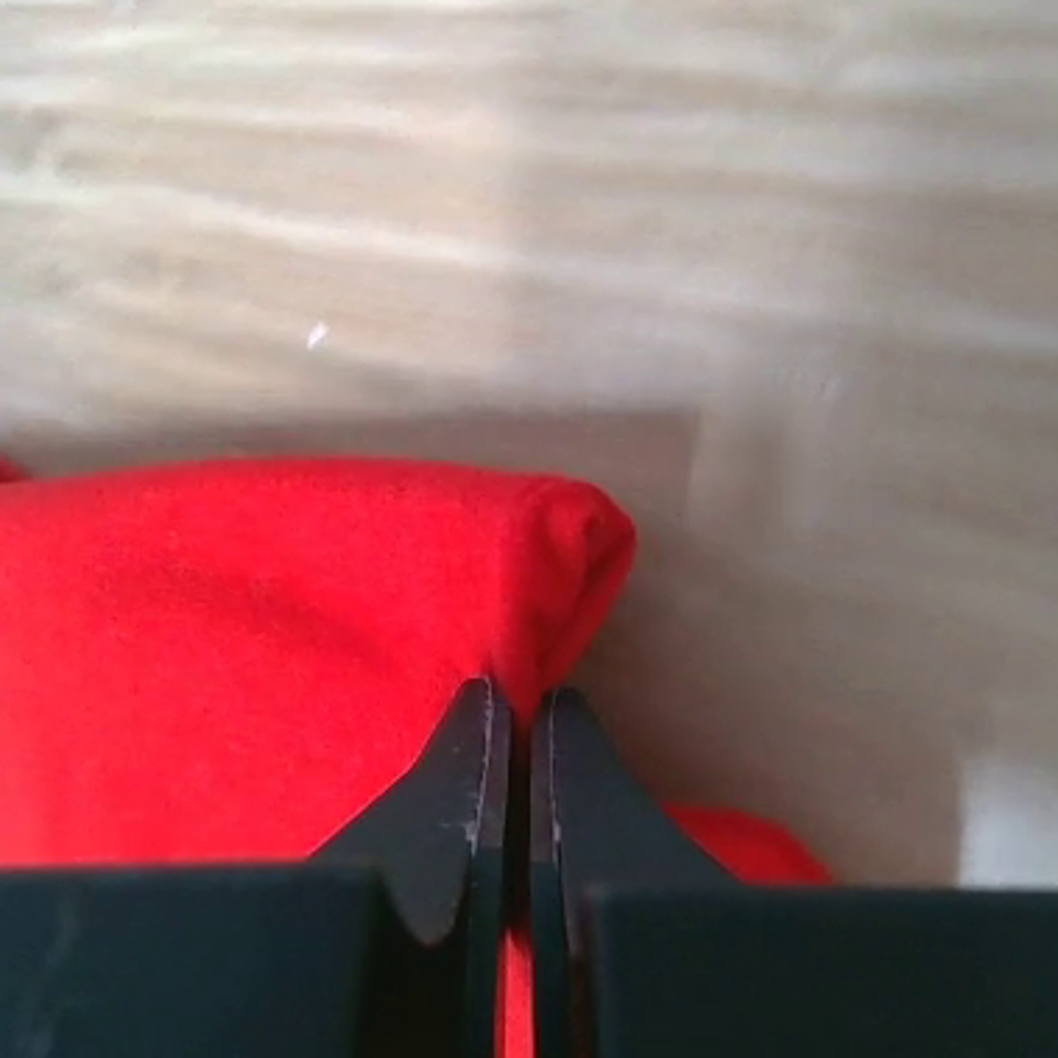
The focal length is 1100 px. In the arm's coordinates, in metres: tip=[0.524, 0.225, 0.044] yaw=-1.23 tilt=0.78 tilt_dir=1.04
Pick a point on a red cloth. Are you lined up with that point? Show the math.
Red cloth: at (185, 662)
Where the gripper would land if lowered straight down: (604, 653)
Error right in the picture ≈ -0.069 m
Error up in the picture ≈ -0.009 m
Picture right, in the arm's axes = (cos(yaw), sin(yaw)) = (cos(-1.23), sin(-1.23)) = (0.334, -0.942)
Picture up, in the arm's axes = (-sin(yaw), cos(yaw)) = (0.942, 0.334)
Move = error right × picture right + error up × picture up = -0.069 × (0.334, -0.942) + (-0.009) × (0.942, 0.334) = (-0.032, 0.062) m
Target = tip + move = (0.524, 0.225) + (-0.032, 0.062) = (0.492, 0.287) m
Distance to move = √((-0.032)² + 0.062²) = 0.070 m
Lined up (within 0.02 m)? 0.070 ≥ 0.02, so no
